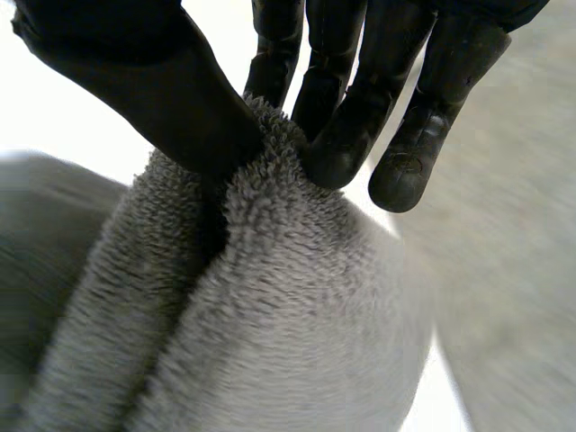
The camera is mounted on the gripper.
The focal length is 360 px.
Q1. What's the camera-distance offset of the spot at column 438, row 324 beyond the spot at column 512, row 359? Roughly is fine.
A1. 8 cm

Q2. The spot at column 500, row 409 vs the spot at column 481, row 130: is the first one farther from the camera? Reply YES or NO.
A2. NO

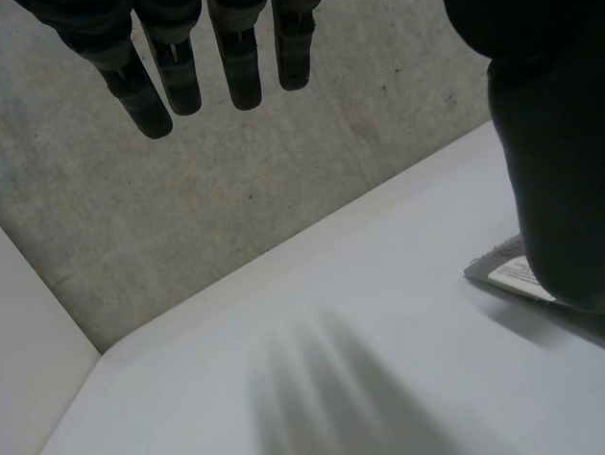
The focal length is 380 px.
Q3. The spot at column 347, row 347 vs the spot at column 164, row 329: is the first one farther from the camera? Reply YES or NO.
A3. NO

